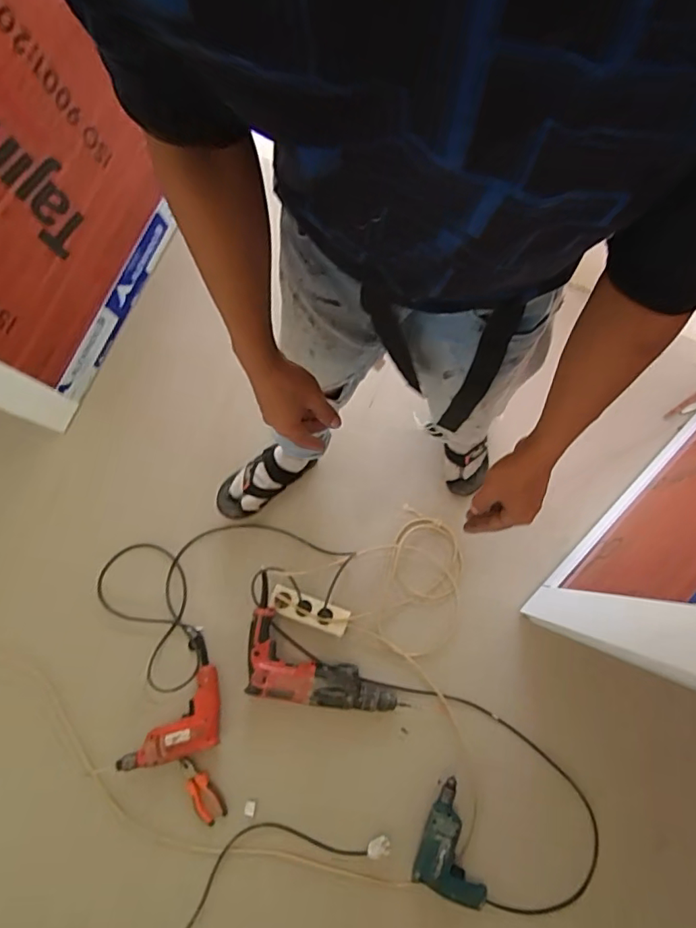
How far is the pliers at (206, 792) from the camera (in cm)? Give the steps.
Opposite edges: (184, 758), (213, 826)
Real span parallel to the image plane ≈ 16.1 cm
Span in the image = √((213 − 184)² + (826 − 758)²) = 74 px
Focal length ≈ 530 px
Depth = focal length × real span / span in the image = 530 × 16.1 / 74 = 115.3 cm
